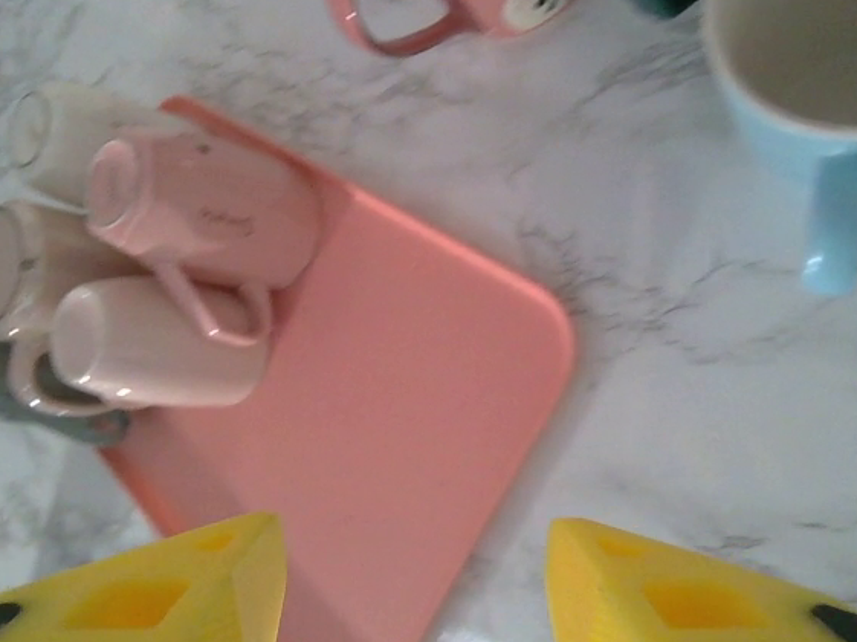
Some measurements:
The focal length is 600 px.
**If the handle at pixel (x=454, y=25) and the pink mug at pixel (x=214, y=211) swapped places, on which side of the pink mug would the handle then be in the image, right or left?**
left

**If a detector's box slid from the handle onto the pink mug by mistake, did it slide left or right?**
left

